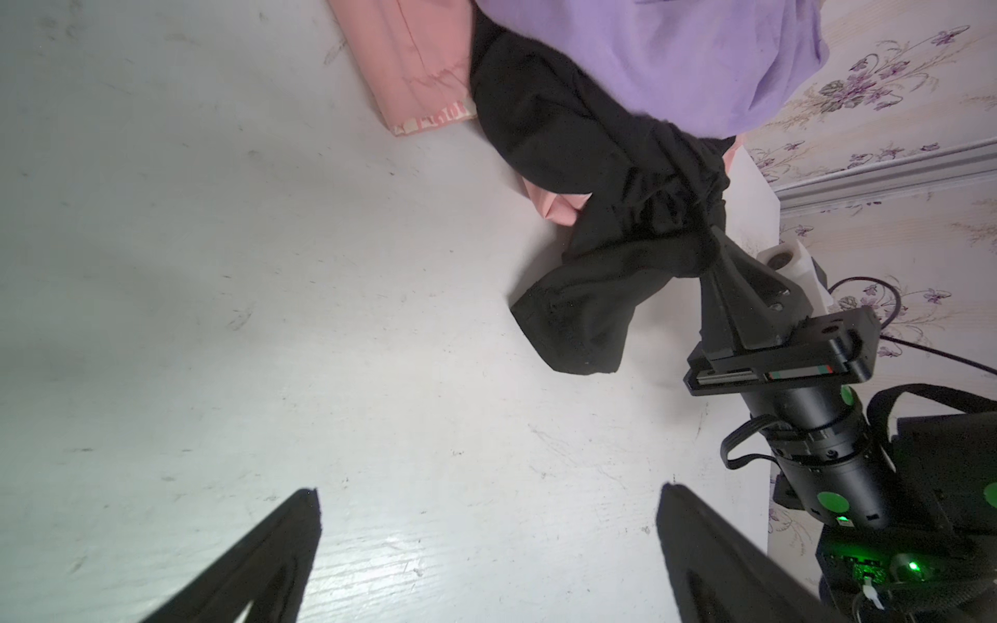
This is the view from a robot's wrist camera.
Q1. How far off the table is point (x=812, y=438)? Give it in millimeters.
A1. 119 millimetres

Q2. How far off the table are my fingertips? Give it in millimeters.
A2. 93 millimetres

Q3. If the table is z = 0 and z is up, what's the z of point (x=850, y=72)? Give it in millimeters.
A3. 107 millimetres

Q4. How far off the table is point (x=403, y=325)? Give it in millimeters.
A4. 0 millimetres

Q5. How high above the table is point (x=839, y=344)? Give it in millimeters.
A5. 136 millimetres

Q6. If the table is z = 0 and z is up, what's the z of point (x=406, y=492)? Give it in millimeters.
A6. 0 millimetres

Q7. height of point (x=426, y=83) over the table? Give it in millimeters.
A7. 17 millimetres

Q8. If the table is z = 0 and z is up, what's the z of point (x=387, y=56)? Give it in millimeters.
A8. 18 millimetres

